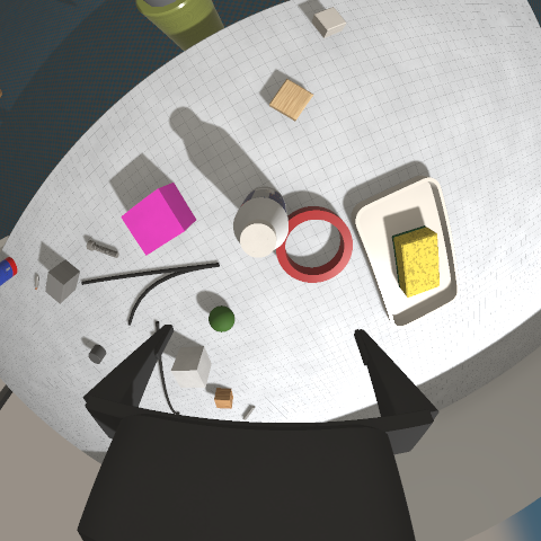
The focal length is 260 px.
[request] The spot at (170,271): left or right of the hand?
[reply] Left
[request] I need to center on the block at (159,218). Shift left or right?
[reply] Left
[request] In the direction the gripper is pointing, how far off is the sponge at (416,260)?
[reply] 195 mm
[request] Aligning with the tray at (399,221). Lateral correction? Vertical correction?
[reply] 174 mm to the right, then 1 mm up
